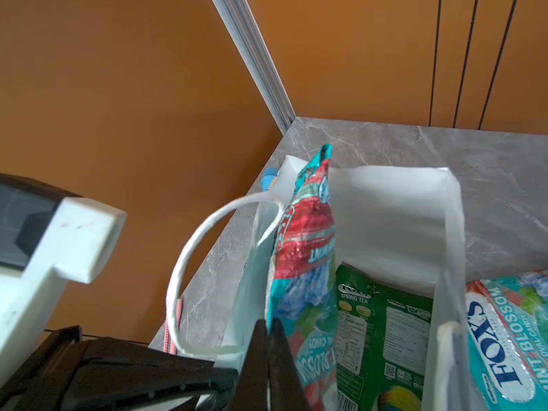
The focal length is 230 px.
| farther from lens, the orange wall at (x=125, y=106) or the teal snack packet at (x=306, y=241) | the orange wall |
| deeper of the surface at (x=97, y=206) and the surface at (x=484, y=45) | the surface at (x=484, y=45) |
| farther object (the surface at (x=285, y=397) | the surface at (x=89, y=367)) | the surface at (x=89, y=367) |
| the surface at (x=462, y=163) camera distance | 395 millimeters |
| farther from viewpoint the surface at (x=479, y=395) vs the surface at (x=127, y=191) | the surface at (x=127, y=191) |
